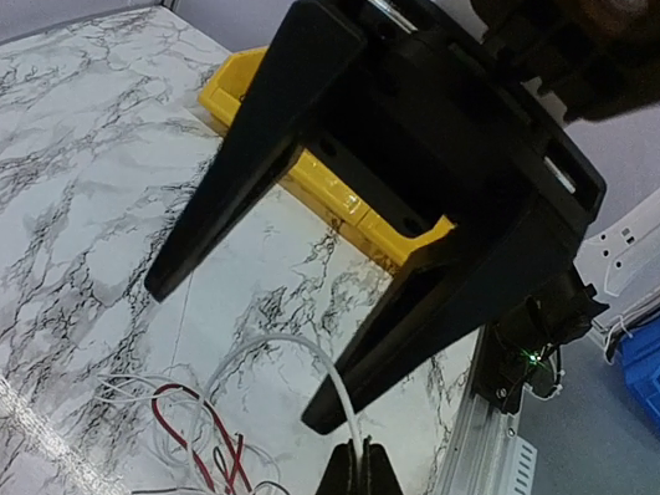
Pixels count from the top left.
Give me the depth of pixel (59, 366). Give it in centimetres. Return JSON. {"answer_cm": 25.0}
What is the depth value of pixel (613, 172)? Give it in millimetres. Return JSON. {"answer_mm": 517}
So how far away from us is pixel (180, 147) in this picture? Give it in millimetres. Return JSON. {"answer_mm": 434}
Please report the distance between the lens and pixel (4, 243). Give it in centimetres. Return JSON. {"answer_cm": 27.6}
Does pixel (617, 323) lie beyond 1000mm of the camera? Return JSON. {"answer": false}
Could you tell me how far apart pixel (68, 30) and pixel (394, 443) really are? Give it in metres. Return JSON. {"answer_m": 0.653}
